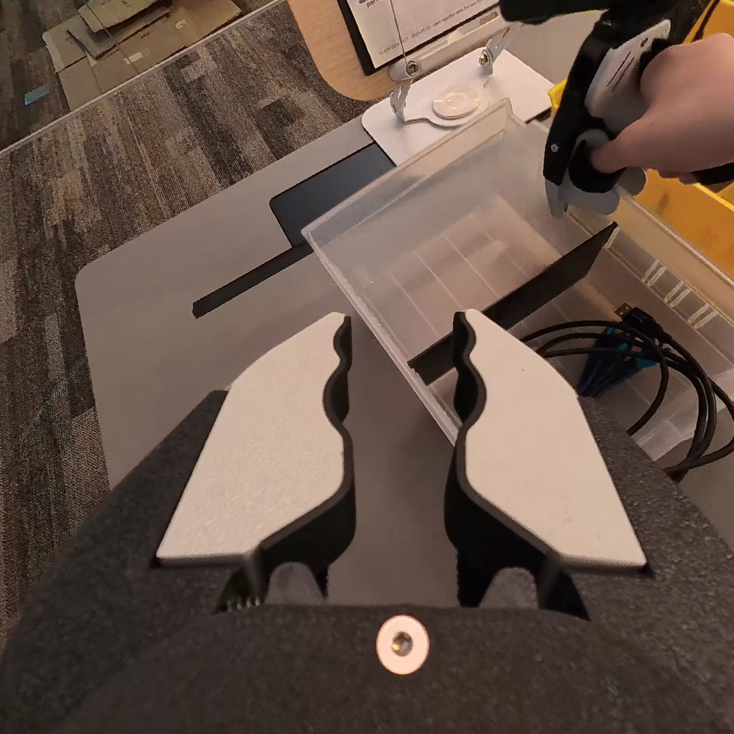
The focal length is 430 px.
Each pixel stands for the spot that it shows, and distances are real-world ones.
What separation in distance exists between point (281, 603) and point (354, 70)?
0.441m

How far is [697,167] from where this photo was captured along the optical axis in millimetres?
215

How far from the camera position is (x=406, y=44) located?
37.0cm

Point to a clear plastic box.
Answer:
(715,332)

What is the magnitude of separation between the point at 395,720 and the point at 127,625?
3.6 cm

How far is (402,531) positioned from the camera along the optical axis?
359 mm

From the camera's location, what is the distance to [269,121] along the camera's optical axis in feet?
6.035

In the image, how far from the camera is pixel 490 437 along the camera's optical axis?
8.1cm

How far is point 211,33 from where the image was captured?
7.541 feet

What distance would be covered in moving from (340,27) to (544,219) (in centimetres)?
25.1

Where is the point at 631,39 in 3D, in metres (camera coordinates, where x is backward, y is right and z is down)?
(-0.221, 0.154, -0.189)

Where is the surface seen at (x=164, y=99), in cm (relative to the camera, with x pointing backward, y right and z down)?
(-214.3, -96.5, -132.7)

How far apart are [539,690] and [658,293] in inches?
14.21

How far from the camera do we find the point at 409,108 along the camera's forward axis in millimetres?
548

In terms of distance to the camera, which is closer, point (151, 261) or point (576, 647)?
point (576, 647)

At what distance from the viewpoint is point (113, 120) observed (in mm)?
2186

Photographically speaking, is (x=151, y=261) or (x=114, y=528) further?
(x=151, y=261)

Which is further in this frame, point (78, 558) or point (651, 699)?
point (78, 558)
